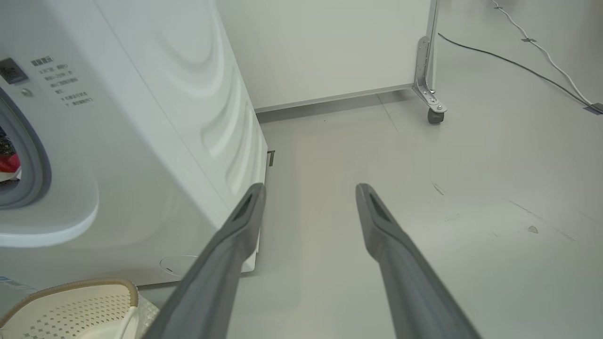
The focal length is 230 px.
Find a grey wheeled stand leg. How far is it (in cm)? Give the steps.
Pixel: (438, 108)
Opposite edges: (417, 49), (436, 123)
Apparent size = √((436 - 417)² + (123 - 49)²) = 76 px
Actual size ≈ 25.5 cm
Distance from the camera = focal length × actual size / apparent size = 230 × 25.5 / 76 = 77.2 cm
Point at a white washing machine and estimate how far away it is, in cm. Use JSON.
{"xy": [130, 126], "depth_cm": 22.5}
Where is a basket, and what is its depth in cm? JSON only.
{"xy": [95, 309], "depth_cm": 43.3}
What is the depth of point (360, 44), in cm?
73.0
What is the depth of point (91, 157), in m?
0.246
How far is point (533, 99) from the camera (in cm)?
74.0
